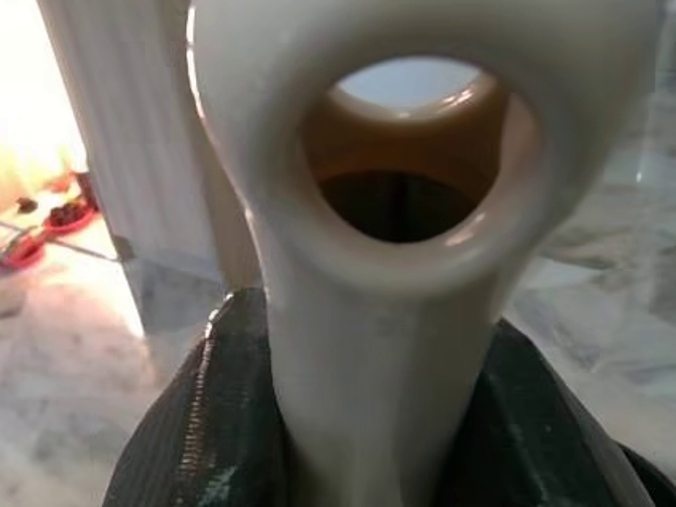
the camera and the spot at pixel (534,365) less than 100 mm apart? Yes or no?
yes
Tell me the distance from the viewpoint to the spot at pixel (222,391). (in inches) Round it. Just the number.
3
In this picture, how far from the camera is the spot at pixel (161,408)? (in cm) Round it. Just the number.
7
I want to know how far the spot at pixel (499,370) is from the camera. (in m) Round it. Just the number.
0.07
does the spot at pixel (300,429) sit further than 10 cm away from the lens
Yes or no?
no
